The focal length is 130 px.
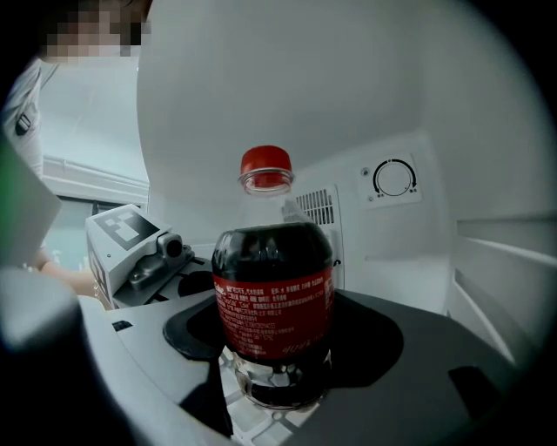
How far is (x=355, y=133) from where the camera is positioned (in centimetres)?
11.5

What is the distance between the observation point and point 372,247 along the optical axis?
5.00 inches

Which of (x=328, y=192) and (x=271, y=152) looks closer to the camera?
(x=271, y=152)

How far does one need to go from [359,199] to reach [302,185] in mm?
87

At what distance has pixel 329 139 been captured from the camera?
133mm

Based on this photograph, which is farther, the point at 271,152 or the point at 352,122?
the point at 352,122

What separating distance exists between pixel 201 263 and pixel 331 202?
17.8 centimetres

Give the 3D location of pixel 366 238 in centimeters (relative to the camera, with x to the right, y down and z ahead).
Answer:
(9.8, 1.8, 13.1)

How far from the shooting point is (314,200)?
0.598ft

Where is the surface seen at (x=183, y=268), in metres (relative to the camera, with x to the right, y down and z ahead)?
(-0.102, 0.049, 0.117)

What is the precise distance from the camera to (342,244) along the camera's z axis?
6.00 inches

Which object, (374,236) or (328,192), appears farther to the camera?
(328,192)

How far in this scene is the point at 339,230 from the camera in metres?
0.155

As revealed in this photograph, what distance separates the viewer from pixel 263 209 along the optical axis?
7.6 cm

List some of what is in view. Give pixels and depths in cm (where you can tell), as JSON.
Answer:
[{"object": "fridge", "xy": [392, 104]}, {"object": "thermostat dial", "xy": [393, 179], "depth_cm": 10.8}, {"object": "white wire shelf", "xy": [248, 414]}, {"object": "cola bottle", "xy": [274, 296], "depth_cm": 5.5}]

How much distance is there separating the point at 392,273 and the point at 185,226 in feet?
1.087

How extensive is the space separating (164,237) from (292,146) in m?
0.174

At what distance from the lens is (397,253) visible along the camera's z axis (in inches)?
4.19
